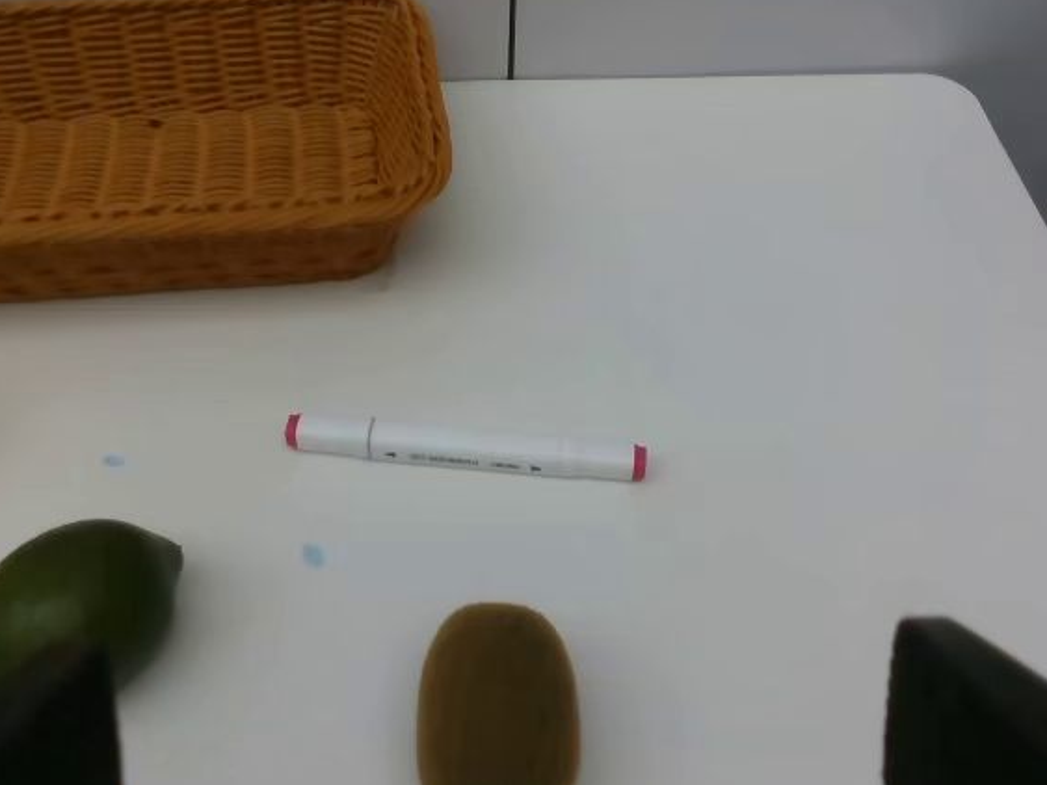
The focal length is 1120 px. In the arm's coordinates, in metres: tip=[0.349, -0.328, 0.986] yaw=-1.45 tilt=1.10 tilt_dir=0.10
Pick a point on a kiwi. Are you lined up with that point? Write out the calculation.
Kiwi: pixel (499, 715)
Spot straight below the gripper: below the image
Error right in the image ≈ 0.011 m
Error up in the image ≈ 0.102 m
Image right, in the arm's axes = (cos(yaw), sin(yaw)) = (cos(-1.45), sin(-1.45)) = (0.121, -0.993)
Image up, in the arm's axes = (-sin(yaw), cos(yaw)) = (0.993, 0.121)
Move = error right × image right + error up × image up = 0.011 × (0.121, -0.993) + 0.102 × (0.993, 0.121) = (0.103, 0.001) m
New position = tip + move = (0.349, -0.328) + (0.103, 0.001) = (0.452, -0.327) m
Distance to move = √(0.103² + 0.001²) = 0.103 m
Lined up (within 0.02 m)? 0.103 ≥ 0.02, so no
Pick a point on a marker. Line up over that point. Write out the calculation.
Marker: pixel (462, 449)
Spot straight below the gripper: below the image
Error right in the image ≈ 0.001 m
Error up in the image ≈ 0.240 m
Image right, in the arm's axes = (cos(yaw), sin(yaw)) = (cos(-1.45), sin(-1.45)) = (0.121, -0.993)
Image up, in the arm's axes = (-sin(yaw), cos(yaw)) = (0.993, 0.121)
Move = error right × image right + error up × image up = 0.001 × (0.121, -0.993) + 0.240 × (0.993, 0.121) = (0.238, 0.028) m
New position = tip + move = (0.349, -0.328) + (0.238, 0.028) = (0.587, -0.300) m
Distance to move = √(0.238² + 0.028²) = 0.240 m
Lined up already (within 0.02 m)? 0.240 ≥ 0.02, so no
